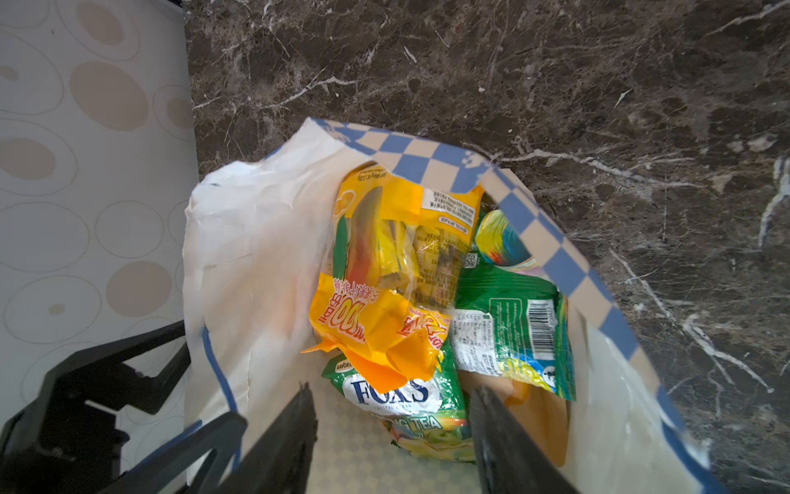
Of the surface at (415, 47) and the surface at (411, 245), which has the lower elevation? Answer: surface at (415, 47)
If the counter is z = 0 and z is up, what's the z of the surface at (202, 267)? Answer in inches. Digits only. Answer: 10.0
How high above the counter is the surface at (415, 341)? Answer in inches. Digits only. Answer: 7.4
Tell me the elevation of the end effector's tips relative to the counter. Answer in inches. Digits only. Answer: 10.9
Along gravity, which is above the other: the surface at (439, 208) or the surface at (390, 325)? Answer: surface at (390, 325)
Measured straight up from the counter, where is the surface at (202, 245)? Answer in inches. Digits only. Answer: 10.1
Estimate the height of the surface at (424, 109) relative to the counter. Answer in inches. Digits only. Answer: 0.0
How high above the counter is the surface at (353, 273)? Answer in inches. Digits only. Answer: 6.7
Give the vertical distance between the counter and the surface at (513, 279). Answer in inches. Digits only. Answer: 5.6
